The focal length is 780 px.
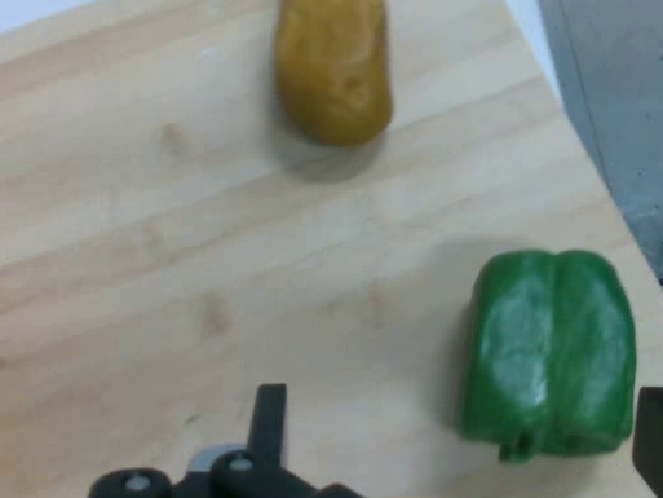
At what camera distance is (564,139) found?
1.261ft

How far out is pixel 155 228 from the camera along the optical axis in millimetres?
386

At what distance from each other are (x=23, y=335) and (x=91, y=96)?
130 mm

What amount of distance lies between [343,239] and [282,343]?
5.8 centimetres

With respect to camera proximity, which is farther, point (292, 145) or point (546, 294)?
point (292, 145)

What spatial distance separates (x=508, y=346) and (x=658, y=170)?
2.645 ft

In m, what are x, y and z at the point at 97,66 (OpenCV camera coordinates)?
(-0.124, -0.097, 0.420)

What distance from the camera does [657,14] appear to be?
108.5 centimetres

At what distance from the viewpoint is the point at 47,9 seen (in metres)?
0.435

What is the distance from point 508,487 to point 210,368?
0.467 ft

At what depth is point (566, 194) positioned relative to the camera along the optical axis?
375 mm

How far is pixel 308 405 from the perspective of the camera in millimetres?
351

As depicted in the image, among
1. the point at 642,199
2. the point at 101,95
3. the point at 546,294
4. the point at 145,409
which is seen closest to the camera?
the point at 546,294

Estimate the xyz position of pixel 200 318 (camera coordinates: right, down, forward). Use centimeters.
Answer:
(-6.2, 3.3, 36.9)

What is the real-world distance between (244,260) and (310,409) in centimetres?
7.9

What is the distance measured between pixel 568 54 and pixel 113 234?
84.4 centimetres

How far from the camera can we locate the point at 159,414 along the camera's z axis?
355 millimetres

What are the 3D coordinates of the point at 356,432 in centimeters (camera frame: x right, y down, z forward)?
(1.1, 8.2, 34.6)

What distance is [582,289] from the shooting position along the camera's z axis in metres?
0.296

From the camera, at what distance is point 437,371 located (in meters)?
0.352

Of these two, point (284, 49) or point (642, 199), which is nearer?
point (284, 49)

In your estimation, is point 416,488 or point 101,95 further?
point 101,95

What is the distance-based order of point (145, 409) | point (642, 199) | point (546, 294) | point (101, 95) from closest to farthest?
point (546, 294)
point (145, 409)
point (101, 95)
point (642, 199)
